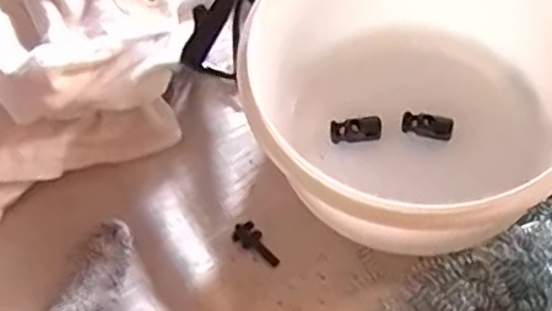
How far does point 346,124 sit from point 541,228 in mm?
113

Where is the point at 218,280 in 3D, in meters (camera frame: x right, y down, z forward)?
(-0.027, 0.062, 0.340)

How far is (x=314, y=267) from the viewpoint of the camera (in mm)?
334

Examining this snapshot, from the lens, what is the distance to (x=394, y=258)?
33.4cm

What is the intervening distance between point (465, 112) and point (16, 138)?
227 mm

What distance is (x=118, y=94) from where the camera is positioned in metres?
0.349

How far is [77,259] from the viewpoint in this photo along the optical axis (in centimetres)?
35.3

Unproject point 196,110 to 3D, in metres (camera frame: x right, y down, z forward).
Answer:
(-0.041, -0.024, 0.382)

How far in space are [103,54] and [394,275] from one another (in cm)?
17.4

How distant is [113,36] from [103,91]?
0.089 feet

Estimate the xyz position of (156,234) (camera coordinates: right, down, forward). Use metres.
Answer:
(-0.059, 0.040, 0.356)

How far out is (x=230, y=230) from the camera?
352 millimetres

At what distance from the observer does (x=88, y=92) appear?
1.118ft

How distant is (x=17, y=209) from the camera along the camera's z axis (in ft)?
1.236

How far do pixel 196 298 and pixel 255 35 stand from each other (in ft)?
0.419

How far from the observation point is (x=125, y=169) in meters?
0.375

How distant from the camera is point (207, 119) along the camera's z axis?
377 mm
